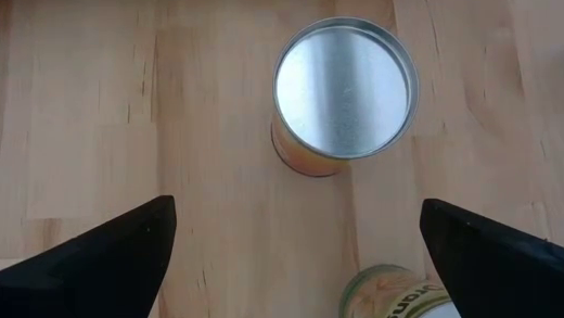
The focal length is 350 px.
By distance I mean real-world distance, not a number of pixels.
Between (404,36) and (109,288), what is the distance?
0.879ft

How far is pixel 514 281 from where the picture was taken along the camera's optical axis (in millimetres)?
74

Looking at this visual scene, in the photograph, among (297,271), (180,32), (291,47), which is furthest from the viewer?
(180,32)

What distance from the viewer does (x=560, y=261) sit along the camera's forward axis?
6.9cm

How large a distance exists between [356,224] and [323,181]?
0.04 meters

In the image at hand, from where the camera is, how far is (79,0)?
0.27 metres

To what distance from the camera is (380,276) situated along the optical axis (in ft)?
0.73

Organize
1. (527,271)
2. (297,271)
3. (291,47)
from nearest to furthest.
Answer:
(527,271)
(291,47)
(297,271)

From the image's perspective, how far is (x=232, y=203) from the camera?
0.812 ft

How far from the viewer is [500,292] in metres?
0.08

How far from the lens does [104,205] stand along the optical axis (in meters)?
0.24

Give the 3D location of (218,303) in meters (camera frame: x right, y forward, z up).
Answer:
(-0.043, 0.237, -0.098)

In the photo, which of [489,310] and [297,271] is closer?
[489,310]

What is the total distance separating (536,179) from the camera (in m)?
0.26

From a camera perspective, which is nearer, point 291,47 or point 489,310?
point 489,310

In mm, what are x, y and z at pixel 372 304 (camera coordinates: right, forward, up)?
(49, 193, -80)

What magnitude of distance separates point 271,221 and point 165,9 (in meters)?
0.18

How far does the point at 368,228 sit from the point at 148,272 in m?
0.19

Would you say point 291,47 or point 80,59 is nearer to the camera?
point 291,47

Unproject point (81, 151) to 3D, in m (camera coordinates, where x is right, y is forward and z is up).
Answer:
(-0.144, 0.248, 0.005)

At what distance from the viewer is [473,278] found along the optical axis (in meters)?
0.09

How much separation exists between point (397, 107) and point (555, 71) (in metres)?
0.20

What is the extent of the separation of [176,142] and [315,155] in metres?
0.12
